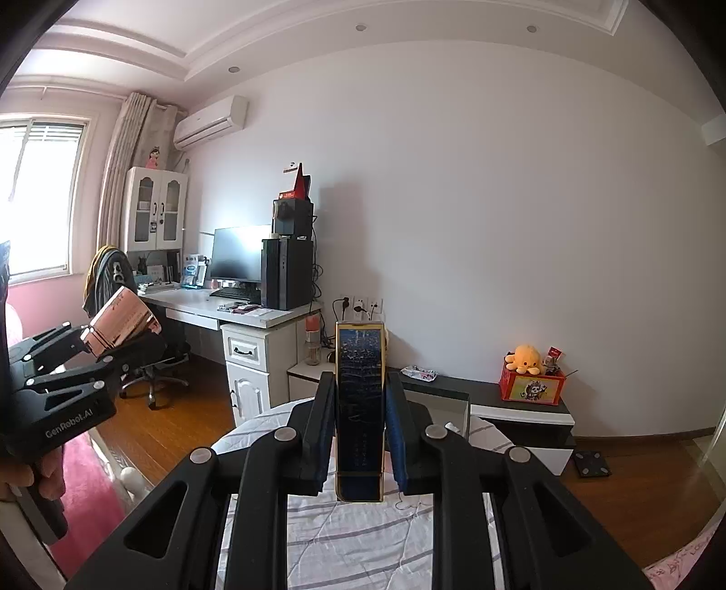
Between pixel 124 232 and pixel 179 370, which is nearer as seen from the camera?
pixel 124 232

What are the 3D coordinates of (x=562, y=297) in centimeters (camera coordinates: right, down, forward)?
(109.7, -7.1, 120.3)

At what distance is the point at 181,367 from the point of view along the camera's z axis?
2100 millimetres

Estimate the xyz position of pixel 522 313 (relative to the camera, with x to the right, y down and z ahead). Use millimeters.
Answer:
(874, 12, 1298)

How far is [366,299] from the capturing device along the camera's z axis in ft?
5.20

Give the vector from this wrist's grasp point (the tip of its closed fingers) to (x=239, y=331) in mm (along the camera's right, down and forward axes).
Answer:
(-561, 62, 1115)

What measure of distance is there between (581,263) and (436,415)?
1.27 metres

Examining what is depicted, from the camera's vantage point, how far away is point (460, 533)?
0.04 metres

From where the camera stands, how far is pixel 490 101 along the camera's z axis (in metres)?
1.14

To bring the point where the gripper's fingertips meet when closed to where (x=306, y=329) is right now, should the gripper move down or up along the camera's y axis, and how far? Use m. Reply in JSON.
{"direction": "down", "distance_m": 0.058}

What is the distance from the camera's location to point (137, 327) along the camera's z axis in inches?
5.44

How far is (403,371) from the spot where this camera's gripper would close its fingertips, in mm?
1415

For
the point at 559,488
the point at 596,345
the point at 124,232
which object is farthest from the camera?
the point at 124,232

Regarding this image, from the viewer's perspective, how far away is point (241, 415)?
137.7 cm

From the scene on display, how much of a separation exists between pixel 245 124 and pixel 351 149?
1002mm

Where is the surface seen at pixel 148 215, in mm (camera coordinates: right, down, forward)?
(-1691, -773, 1695)

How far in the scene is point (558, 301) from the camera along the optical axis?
3.987 ft

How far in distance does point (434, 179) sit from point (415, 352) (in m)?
0.96

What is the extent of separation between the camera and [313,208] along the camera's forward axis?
1.61m

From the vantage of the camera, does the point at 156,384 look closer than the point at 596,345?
No

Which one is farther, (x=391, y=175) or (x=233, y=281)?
(x=233, y=281)

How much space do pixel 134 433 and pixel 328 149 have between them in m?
2.12

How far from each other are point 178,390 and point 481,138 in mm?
2603

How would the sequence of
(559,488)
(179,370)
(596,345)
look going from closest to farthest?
(559,488) < (596,345) < (179,370)

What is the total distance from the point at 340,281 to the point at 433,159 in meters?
0.88

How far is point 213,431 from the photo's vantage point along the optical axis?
4.533 ft

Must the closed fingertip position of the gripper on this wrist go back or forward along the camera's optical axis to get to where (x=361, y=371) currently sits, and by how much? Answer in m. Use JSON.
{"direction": "back", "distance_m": 0.024}
